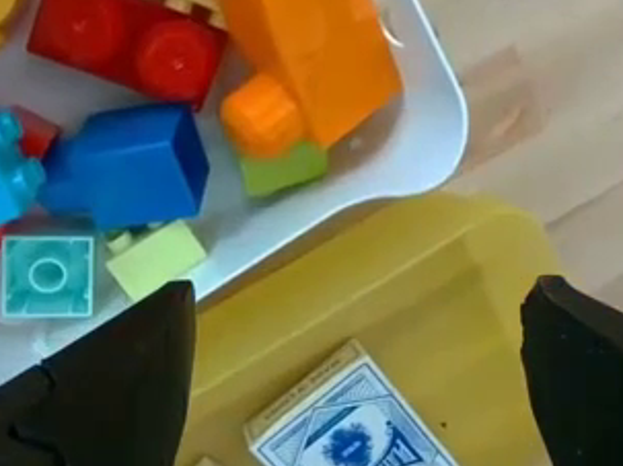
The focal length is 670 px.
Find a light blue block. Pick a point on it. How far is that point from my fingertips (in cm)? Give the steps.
Where the fingertips would meet: at (357, 305), depth ≈ 11.0 cm
Light blue block: at (46, 261), depth ≈ 23.9 cm
Forward = object depth - fingertip depth = 23.9 - 11.0 = 12.9 cm
Right of the fingertips ≈ -10.0 cm
Down from the fingertips ≈ 0.7 cm
Distance = √(forward² + right² + down²) = √(12.9² + (-10.0)² + 0.7²) = 16.3 cm
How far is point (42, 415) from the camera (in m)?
0.063
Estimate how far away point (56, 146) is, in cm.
22.6
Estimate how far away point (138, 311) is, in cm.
9.2
